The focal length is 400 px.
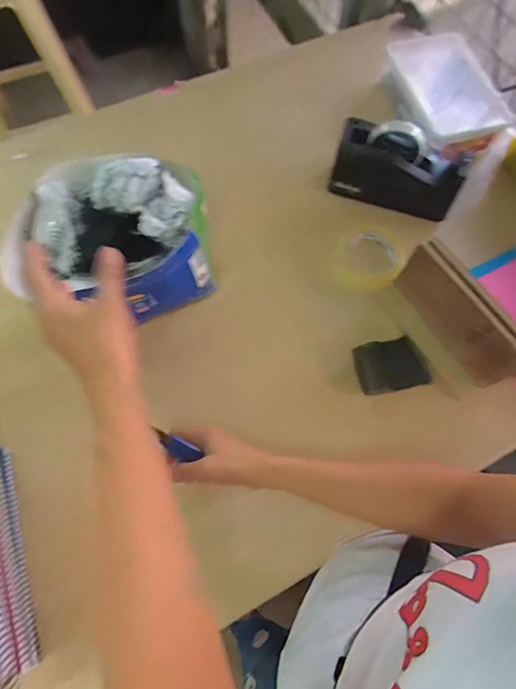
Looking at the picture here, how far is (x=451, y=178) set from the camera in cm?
60.5

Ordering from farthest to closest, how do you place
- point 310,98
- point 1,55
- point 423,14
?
point 1,55, point 423,14, point 310,98

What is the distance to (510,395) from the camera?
1.831ft

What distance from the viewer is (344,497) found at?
1.335 ft

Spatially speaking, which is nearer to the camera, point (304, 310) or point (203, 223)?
point (203, 223)

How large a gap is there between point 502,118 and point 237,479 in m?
0.757

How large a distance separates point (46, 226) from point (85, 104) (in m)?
1.670

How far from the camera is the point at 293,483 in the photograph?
417 millimetres

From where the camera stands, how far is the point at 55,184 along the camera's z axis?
1.638 ft

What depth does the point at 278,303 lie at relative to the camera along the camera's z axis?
2.137 feet

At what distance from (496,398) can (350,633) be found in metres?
0.375

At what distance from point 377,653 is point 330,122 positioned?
0.694 m

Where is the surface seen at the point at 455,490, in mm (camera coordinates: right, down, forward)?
(189, 139, 377)

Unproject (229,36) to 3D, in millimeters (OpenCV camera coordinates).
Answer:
(-126, -1377, 1772)

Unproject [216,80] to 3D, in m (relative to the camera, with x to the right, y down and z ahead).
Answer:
(-0.077, -0.490, 0.734)

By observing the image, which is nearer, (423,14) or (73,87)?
(423,14)

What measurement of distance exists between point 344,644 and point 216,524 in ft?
0.784

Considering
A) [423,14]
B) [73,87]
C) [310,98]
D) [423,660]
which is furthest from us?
[73,87]

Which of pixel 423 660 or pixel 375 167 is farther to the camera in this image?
pixel 375 167

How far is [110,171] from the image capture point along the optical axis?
0.486 metres

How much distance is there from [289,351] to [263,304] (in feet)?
0.294

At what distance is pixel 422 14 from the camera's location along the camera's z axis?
2.681 ft

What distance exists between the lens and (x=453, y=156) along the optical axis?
664 mm
